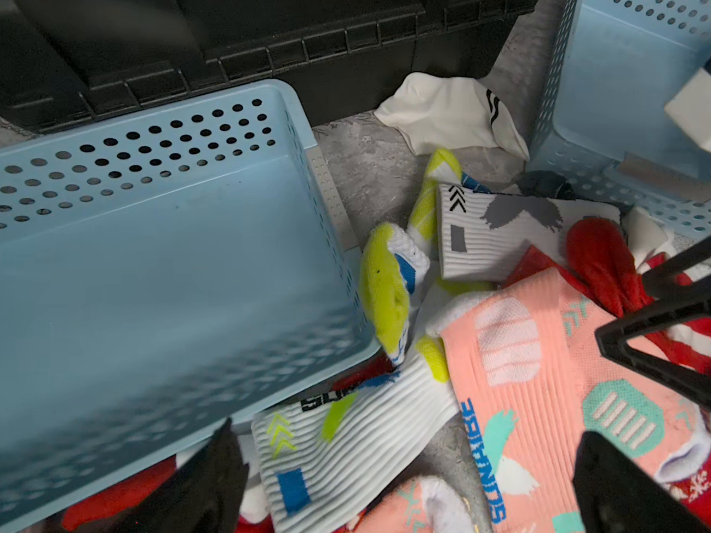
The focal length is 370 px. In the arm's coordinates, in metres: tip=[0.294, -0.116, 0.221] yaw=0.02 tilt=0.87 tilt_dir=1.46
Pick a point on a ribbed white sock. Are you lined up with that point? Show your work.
Ribbed white sock: pixel (348, 448)
Spot straight below the gripper: (374, 427)
Error right in the image ≈ -0.015 m
Error up in the image ≈ -0.012 m
Image right, in the arm's axes = (cos(yaw), sin(yaw)) = (cos(0.02), sin(0.02)) = (1.000, 0.020)
Image up, in the arm's axes = (-sin(yaw), cos(yaw)) = (-0.020, 1.000)
Move = error right · image right + error up · image up = -0.015 · (1.000, 0.020) + (-0.012) · (-0.020, 1.000) = (-0.015, -0.012) m
Target = tip + move = (0.294, -0.116) + (-0.015, -0.012) = (0.279, -0.128) m
Length of the move = √((-0.015)² + (-0.012)²) = 0.019 m
Lined up (within 0.02 m)? 0.019 < 0.02, so yes
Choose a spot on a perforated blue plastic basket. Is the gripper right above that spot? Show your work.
Perforated blue plastic basket: pixel (121, 276)
Spot straight below the gripper: (374, 427)
Error right in the image ≈ -0.206 m
Error up in the image ≈ 0.105 m
Image right, in the arm's axes = (cos(yaw), sin(yaw)) = (cos(0.02), sin(0.02)) = (1.000, 0.020)
Image up, in the arm's axes = (-sin(yaw), cos(yaw)) = (-0.020, 1.000)
Move = error right · image right + error up · image up = -0.206 · (1.000, 0.020) + 0.105 · (-0.020, 1.000) = (-0.208, 0.101) m
Target = tip + move = (0.294, -0.116) + (-0.208, 0.101) = (0.086, -0.015) m
Length of the move = √((-0.208)² + 0.101²) = 0.231 m
Lined up (within 0.02 m)? 0.231 ≥ 0.02, so no
